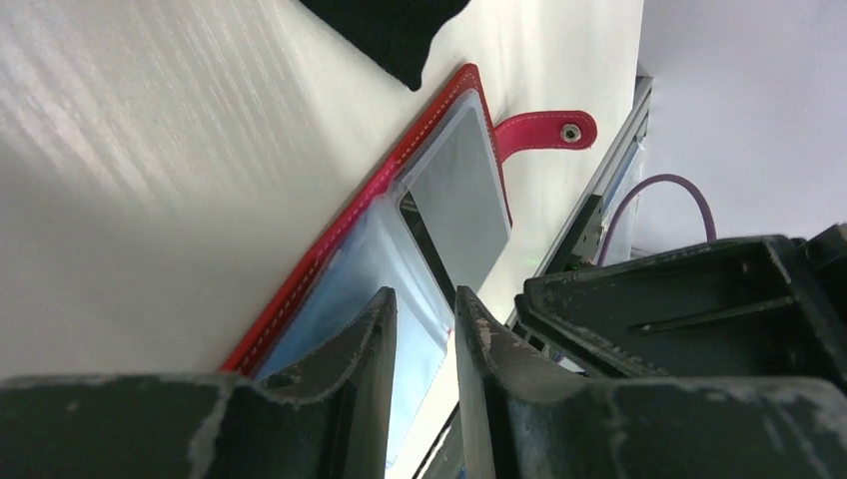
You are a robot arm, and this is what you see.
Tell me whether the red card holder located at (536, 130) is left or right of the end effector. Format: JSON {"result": "right"}
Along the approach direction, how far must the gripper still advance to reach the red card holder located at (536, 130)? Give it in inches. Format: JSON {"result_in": 3.6}
